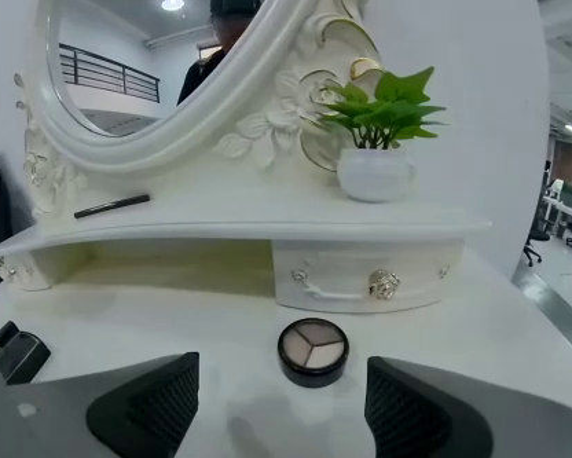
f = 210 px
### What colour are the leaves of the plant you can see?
The leaves are green.

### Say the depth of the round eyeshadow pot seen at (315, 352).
About 12.0 cm

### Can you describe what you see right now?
I see a white dressing table with an ornate mirror, a small potted plant and a thin dark stick on its raised shelf, and a round makeup compact between my gripper's fingers.

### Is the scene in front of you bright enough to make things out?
Yes, it is well lit, though the picture looks a little soft.

